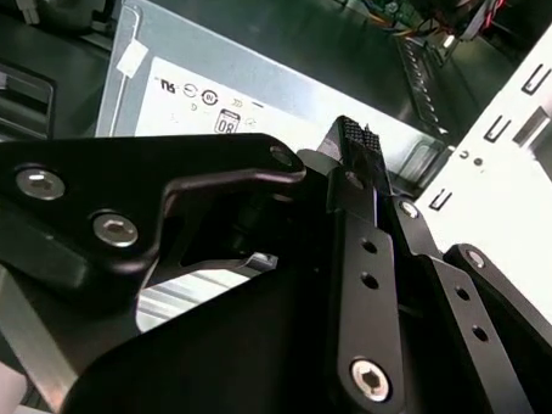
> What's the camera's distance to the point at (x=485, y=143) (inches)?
7.3 in
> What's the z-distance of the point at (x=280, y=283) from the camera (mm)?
90 mm
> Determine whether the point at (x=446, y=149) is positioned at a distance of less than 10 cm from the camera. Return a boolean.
False
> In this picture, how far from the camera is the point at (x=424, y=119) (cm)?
21.6 cm
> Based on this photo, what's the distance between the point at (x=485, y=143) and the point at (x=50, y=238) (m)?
0.165 m
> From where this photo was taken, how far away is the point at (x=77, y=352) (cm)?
7.0 cm
